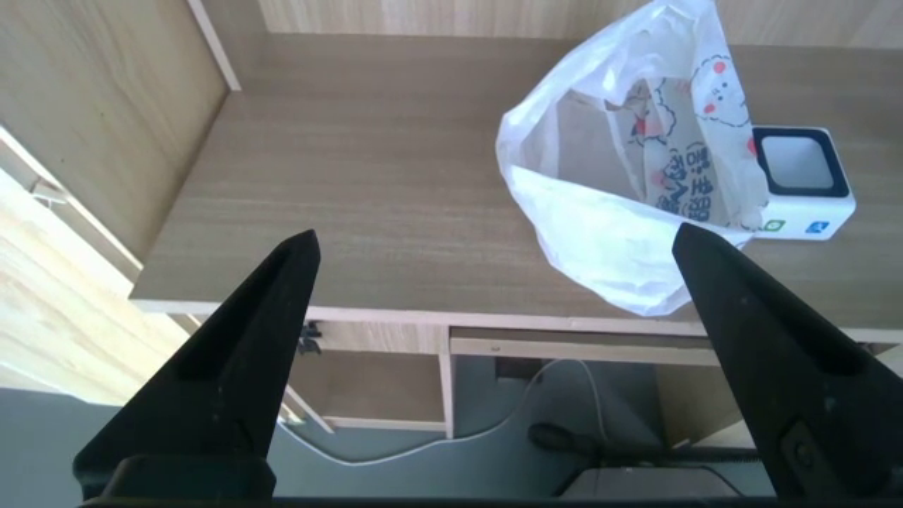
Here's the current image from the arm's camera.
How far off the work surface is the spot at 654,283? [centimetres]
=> 4.3 cm
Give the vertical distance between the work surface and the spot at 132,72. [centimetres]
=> 11.2 cm
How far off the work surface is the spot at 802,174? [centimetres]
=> 5.8 cm
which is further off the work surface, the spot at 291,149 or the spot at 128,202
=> the spot at 128,202
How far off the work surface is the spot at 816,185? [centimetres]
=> 5.6 cm
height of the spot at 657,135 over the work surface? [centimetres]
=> 2.2 cm
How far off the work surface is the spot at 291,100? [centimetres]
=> 0.0 cm
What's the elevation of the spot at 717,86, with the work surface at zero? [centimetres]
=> 10.2 cm
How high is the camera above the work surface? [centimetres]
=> 40.3 cm
